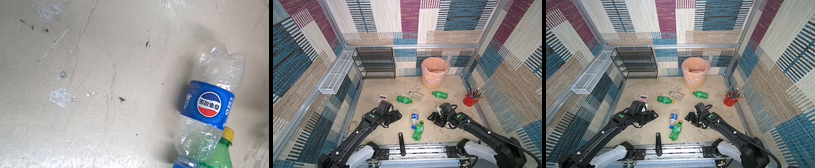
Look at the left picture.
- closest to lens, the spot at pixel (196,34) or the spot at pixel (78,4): The spot at pixel (78,4).
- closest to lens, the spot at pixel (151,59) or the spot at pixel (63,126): The spot at pixel (63,126).
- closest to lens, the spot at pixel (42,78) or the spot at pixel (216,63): The spot at pixel (42,78).
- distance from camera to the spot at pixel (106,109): 220 millimeters.
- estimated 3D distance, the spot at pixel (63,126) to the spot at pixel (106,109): 44 millimeters.
